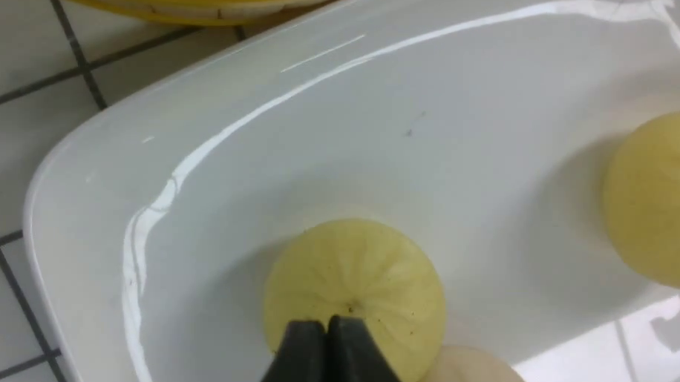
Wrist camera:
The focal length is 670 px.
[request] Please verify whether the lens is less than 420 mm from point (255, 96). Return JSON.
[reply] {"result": true}
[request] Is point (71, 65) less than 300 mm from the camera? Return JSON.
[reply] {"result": true}
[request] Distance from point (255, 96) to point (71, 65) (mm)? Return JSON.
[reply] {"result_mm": 58}
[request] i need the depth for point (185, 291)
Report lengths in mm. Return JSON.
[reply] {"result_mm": 209}
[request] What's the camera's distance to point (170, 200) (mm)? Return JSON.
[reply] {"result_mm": 202}
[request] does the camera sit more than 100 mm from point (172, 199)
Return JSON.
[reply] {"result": true}
